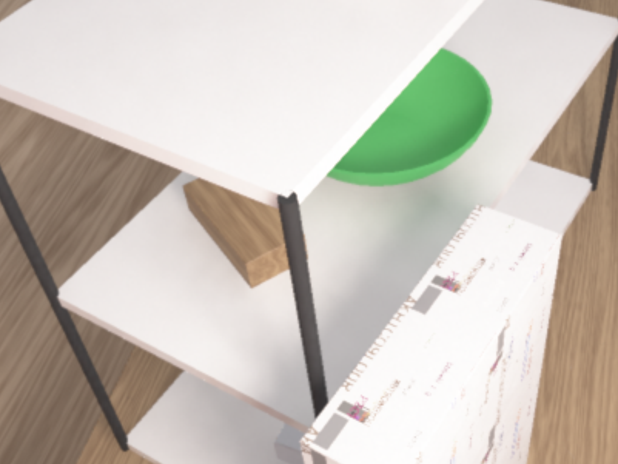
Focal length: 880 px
How far is the box near (435,426) from where the picture was taken, in centimeters?
Answer: 43.5 cm
Which is the more distant of the block near (241,230) and the spot at (404,99)?
Answer: The spot at (404,99)
Between the spot at (486,198) and the spot at (584,193), what's closest to the camera?
Answer: The spot at (486,198)
If you stretched a string from the box near (435,426) straight to the spot at (584,193), how long would it be, in centimeters?
Answer: 57.0 cm
